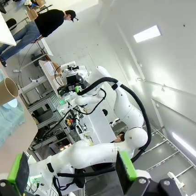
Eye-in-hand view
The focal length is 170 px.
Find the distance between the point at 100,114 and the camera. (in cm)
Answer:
261.0 cm
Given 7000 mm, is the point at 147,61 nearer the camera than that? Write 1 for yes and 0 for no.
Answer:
1
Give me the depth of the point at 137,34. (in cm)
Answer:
296.2 cm
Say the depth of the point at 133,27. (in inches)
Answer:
116.3 in
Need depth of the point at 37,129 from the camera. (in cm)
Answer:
98.0 cm
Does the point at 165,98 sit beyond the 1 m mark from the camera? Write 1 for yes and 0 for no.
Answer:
1
